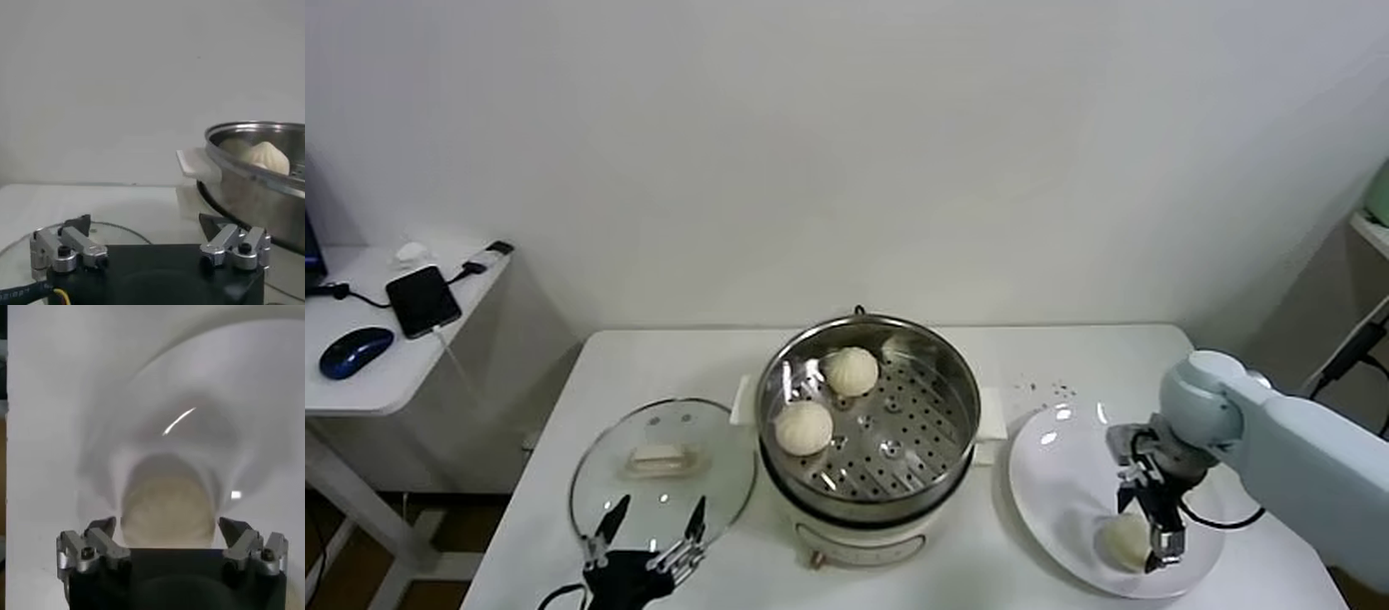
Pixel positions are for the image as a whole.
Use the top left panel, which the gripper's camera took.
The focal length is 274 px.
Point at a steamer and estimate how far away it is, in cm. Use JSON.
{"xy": [278, 199], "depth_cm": 25.9}
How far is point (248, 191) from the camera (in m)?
0.282
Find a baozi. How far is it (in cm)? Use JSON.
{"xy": [268, 156], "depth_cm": 42.0}
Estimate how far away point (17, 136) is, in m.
0.677
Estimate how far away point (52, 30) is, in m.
0.598
